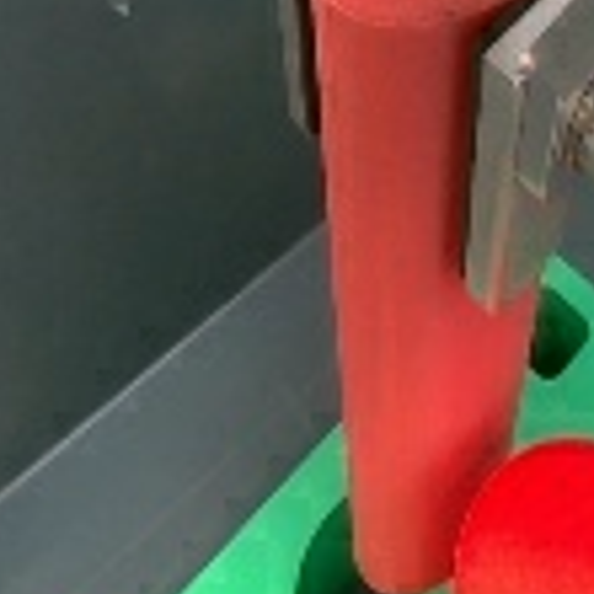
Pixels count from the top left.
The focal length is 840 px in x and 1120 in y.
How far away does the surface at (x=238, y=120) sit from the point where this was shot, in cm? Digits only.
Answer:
37.4
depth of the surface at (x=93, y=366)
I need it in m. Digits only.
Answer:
0.377
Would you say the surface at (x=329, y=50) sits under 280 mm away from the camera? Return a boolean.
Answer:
True
